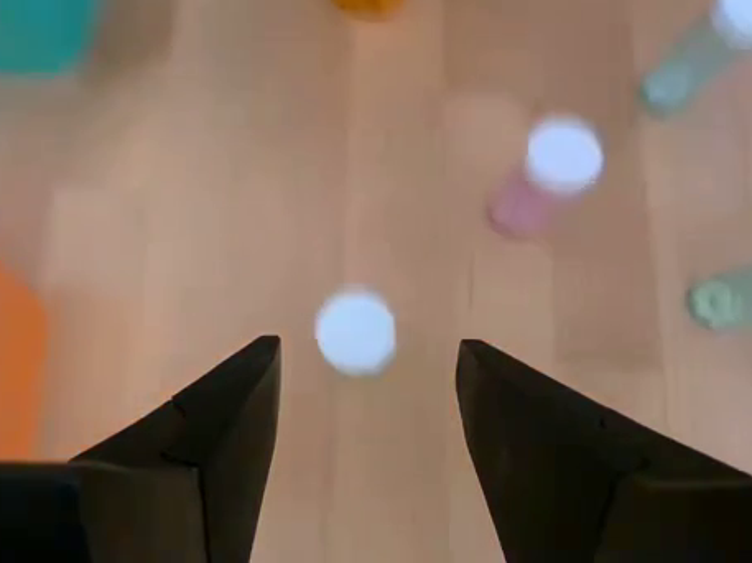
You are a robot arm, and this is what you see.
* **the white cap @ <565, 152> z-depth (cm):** 18.5
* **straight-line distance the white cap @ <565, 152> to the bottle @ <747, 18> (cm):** 9.5
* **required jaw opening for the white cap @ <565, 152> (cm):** 2.5
